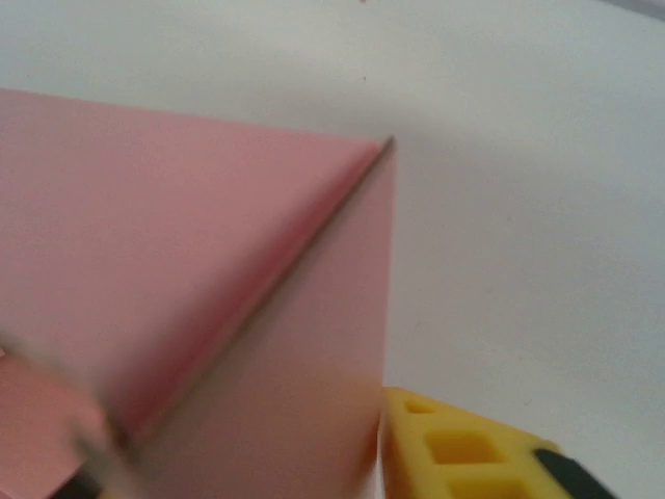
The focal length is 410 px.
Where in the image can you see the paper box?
(187, 260)

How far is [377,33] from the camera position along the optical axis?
348 millimetres

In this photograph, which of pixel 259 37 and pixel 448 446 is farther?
pixel 259 37

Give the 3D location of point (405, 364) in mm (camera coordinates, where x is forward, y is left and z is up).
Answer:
(255, -45, -72)

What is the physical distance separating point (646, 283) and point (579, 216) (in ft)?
0.196

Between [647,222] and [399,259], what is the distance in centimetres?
17.6

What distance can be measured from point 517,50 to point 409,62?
9.1 centimetres

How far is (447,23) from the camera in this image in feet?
1.144

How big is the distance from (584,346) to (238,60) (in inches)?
13.32

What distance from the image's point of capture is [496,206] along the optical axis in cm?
28.9

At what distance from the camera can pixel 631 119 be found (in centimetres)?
30.9

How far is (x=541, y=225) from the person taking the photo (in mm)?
283

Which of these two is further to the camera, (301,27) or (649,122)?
(301,27)

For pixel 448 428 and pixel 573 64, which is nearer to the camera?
pixel 448 428

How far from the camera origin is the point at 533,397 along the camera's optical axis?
0.245m

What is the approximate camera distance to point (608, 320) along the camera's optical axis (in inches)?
10.18

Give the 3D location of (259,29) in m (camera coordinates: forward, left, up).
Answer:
(0.355, 0.066, 0.193)

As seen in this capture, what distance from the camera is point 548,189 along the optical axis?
292mm
